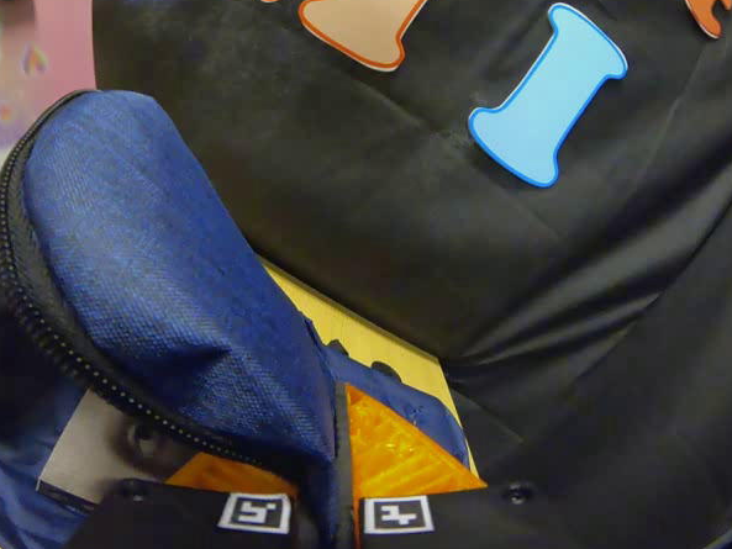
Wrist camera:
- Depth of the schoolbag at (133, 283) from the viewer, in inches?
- 2.9in or so.
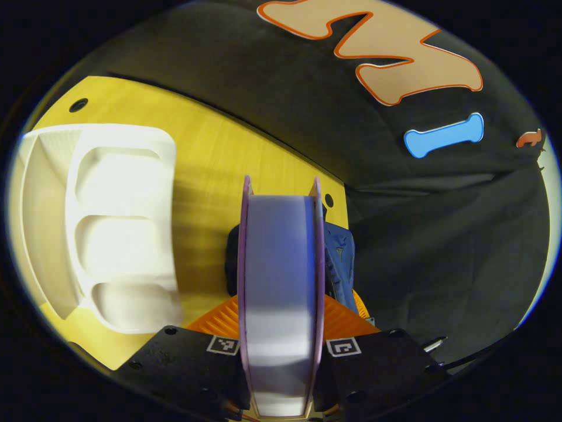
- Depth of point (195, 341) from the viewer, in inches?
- 2.5in or so.
